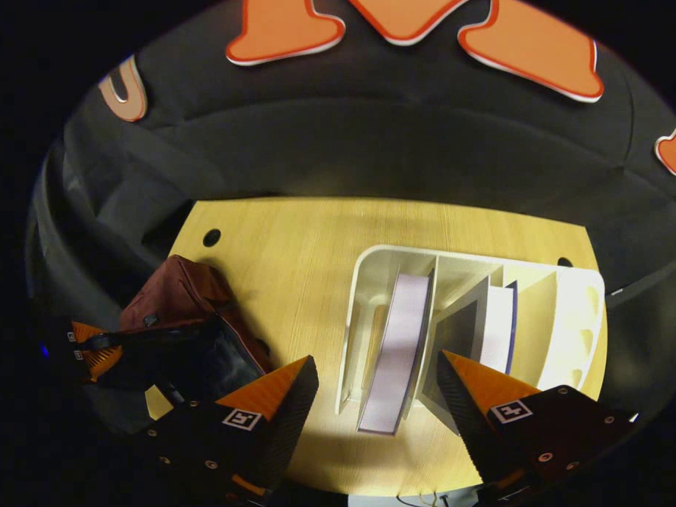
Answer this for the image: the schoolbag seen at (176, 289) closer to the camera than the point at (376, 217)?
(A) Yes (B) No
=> (A)
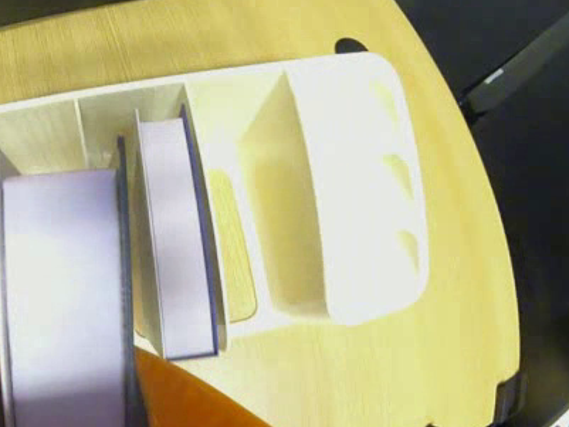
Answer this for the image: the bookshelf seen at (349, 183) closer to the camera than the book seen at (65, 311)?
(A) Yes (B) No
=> (B)
